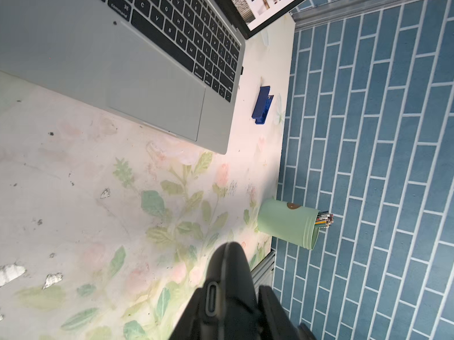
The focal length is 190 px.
<question>For the gripper to line up with the laptop, what vertical move in the gripper frame is needed? Measure in millimetres. No need to be exact.</question>
<answer>97 mm up.</answer>
<question>Distance from the jaw tips to the laptop along the approach axis? Measure in millimetres. No need to be exact.</question>
<answer>136 mm forward.</answer>
<question>Left or right of the gripper: the laptop?</question>
<answer>I'm going with left.</answer>
